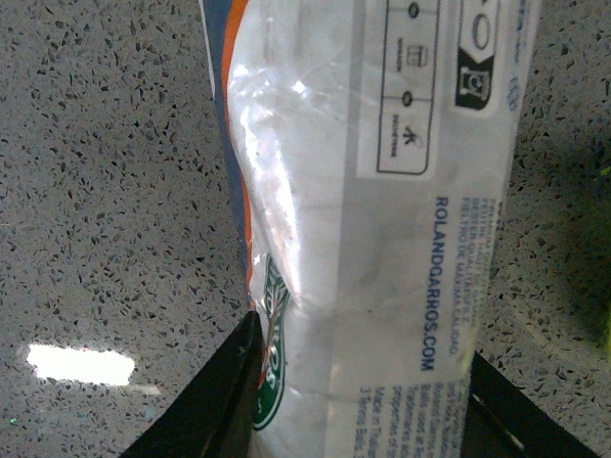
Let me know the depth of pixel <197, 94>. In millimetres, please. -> roughly 130 mm
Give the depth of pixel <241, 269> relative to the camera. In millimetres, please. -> roughly 136 mm
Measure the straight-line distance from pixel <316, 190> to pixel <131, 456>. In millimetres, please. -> roughly 47 mm
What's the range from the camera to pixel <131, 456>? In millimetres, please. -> roughly 57 mm
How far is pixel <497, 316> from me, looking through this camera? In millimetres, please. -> roughly 133 mm
